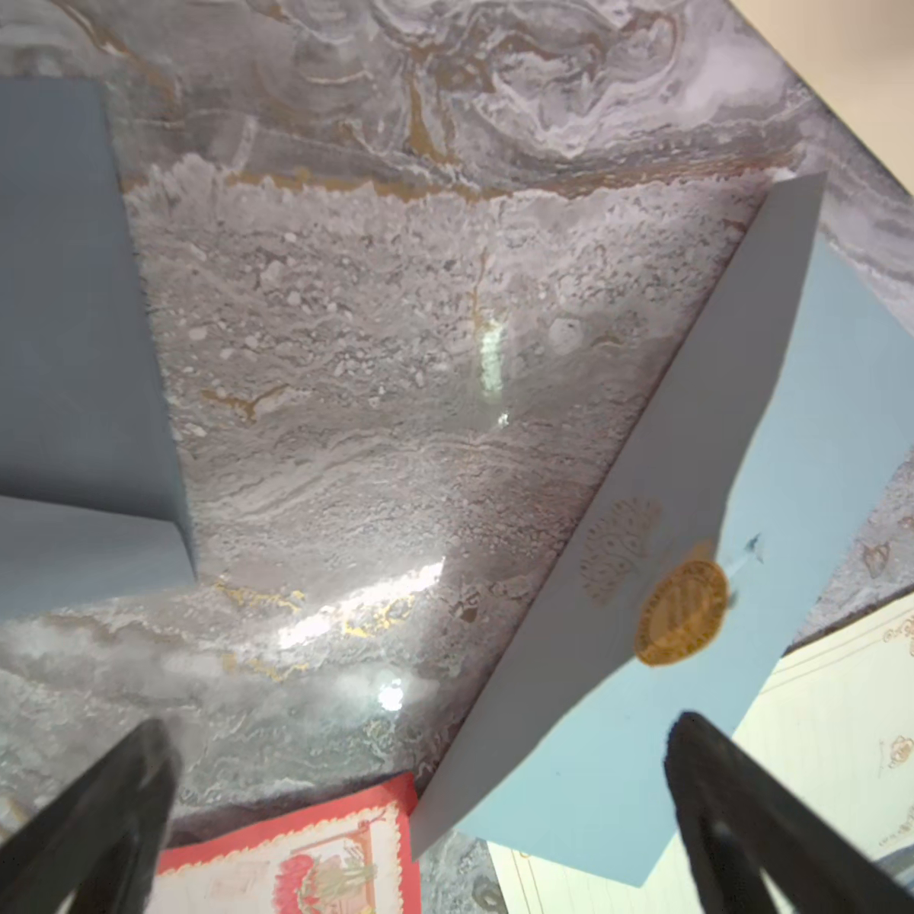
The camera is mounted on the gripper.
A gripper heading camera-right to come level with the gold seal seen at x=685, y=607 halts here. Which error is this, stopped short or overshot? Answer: stopped short
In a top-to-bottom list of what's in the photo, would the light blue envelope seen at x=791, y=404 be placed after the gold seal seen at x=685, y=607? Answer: no
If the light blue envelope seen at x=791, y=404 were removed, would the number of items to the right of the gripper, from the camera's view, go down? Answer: yes
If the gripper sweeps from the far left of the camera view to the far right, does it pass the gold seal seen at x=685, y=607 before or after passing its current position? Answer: after
